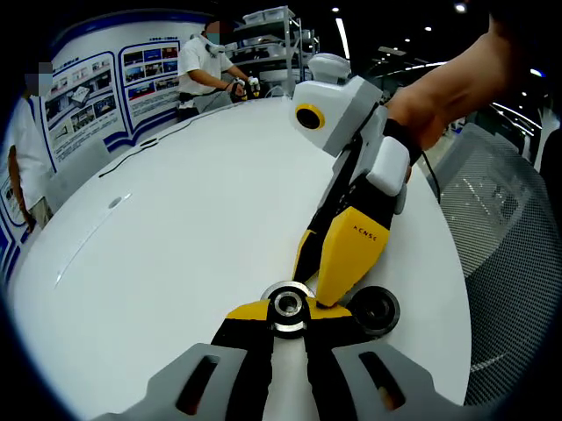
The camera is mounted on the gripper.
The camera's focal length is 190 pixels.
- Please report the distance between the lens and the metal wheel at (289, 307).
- 12.8 centimeters.
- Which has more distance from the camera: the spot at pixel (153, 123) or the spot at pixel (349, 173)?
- The spot at pixel (153, 123).
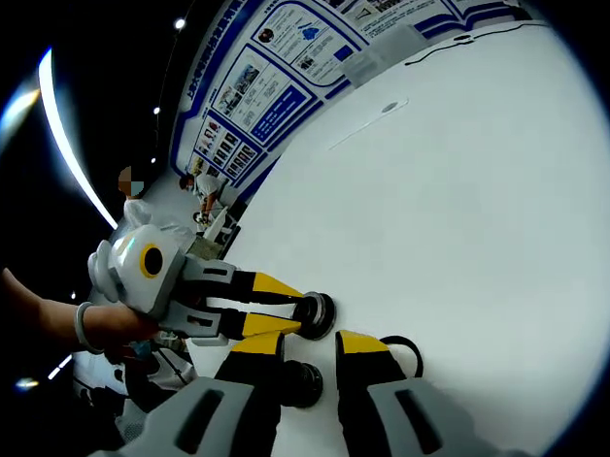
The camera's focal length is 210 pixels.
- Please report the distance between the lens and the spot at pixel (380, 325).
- 12.6 centimeters.
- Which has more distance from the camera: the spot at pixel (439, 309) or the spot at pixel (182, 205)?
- The spot at pixel (182, 205).
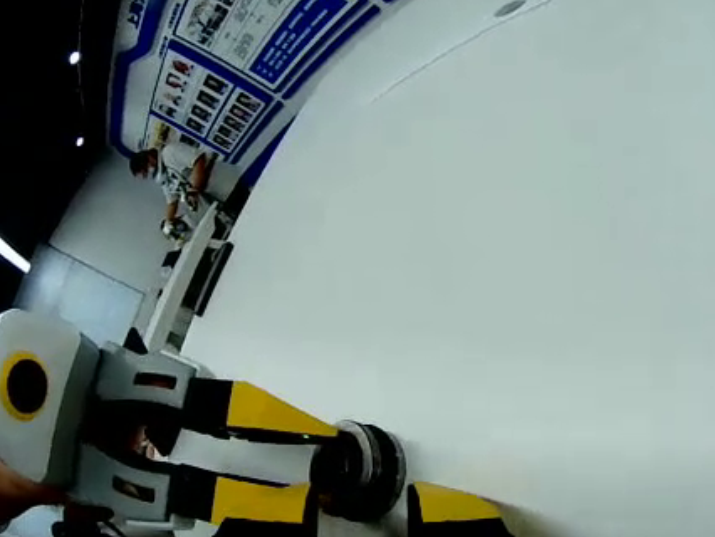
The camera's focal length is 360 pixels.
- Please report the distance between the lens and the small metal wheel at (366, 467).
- 11.5 centimeters.
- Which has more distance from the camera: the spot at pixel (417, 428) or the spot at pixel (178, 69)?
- The spot at pixel (178, 69).
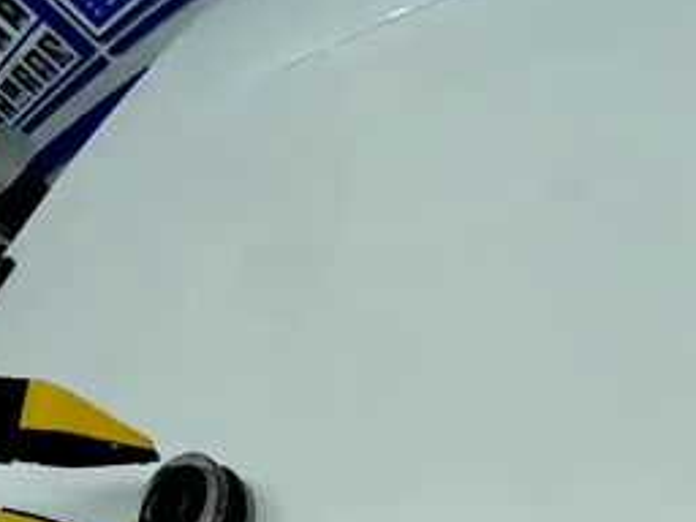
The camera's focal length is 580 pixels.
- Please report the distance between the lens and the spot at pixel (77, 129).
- 311.9 centimeters.
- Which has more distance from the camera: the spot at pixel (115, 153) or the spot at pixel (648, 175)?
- The spot at pixel (115, 153).
